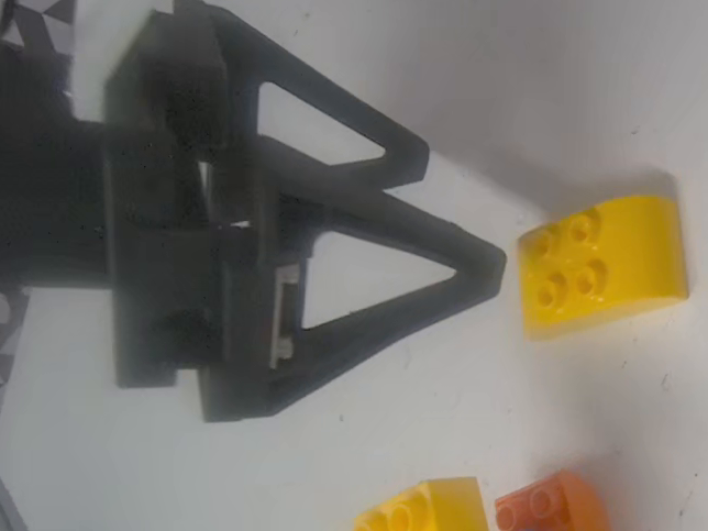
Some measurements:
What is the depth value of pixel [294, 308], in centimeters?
From the viewpoint of this photo, pixel [294, 308] is 21.6 cm away.
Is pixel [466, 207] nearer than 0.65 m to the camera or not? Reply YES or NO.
YES
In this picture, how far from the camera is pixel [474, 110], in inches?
Pixel [474, 110] sits 11.3 in from the camera.
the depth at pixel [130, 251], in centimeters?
From where the picture was taken, pixel [130, 251] is about 19.3 cm away.
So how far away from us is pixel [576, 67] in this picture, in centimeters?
From the lens, pixel [576, 67] is about 25.1 cm away.
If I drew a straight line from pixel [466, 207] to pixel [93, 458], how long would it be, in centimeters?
Between pixel [466, 207] and pixel [93, 458], the distance is 32.1 cm.
